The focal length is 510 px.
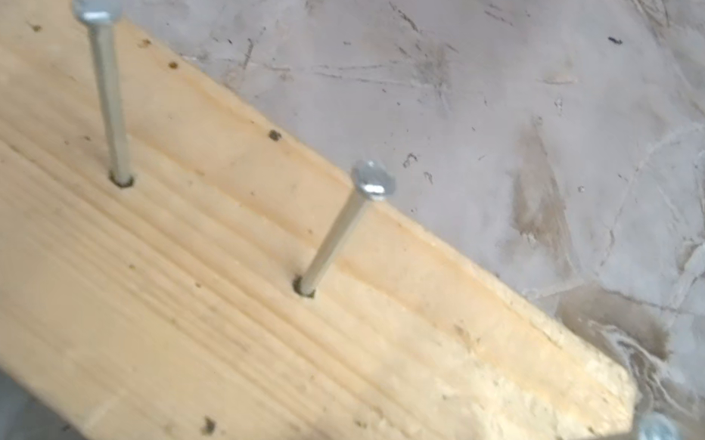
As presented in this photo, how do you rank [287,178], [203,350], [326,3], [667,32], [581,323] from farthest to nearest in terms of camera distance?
[667,32] > [326,3] > [581,323] > [287,178] > [203,350]

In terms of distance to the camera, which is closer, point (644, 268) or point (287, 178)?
point (287, 178)

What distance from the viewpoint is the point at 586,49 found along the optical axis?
24.7 cm

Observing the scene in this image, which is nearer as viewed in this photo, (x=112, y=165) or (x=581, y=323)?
(x=112, y=165)

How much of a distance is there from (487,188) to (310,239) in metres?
0.095

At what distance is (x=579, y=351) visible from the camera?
129 millimetres

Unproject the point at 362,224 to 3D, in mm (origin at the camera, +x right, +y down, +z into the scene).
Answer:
(2, 1, 127)

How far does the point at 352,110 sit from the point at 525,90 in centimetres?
8.4

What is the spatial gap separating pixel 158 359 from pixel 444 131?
136 millimetres

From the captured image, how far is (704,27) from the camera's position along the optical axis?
0.285 m

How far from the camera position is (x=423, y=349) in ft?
0.387

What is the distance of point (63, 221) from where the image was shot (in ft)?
0.361

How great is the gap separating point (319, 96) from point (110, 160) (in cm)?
9.1

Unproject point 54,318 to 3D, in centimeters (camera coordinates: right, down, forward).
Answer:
(-5.9, 1.8, 10.2)

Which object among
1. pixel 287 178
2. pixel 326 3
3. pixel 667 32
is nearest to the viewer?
pixel 287 178

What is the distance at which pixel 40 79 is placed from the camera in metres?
0.123

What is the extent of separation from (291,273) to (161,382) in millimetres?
34

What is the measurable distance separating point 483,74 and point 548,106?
0.032m

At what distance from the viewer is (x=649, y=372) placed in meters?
0.178

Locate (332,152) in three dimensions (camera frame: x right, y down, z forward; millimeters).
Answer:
(-7, -23, 182)

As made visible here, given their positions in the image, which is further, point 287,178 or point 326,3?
point 326,3

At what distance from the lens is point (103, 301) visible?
0.345 ft

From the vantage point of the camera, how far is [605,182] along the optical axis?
8.34 inches
